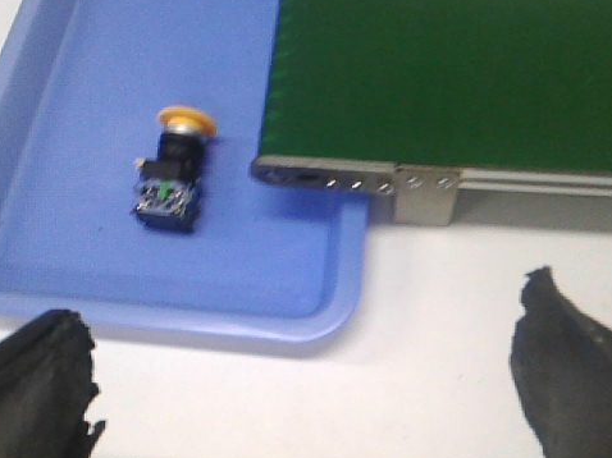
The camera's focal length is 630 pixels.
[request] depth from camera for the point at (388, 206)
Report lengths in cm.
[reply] Close to 39.7 cm.
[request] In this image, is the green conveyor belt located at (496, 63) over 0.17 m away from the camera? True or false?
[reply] true
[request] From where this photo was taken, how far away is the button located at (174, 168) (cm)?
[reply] Depth: 38.6 cm.
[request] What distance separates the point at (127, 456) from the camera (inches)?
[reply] Close to 13.6 in.
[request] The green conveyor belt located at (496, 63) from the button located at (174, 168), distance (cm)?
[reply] Estimated: 20.0 cm.
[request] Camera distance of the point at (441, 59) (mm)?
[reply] Roughly 362 mm.
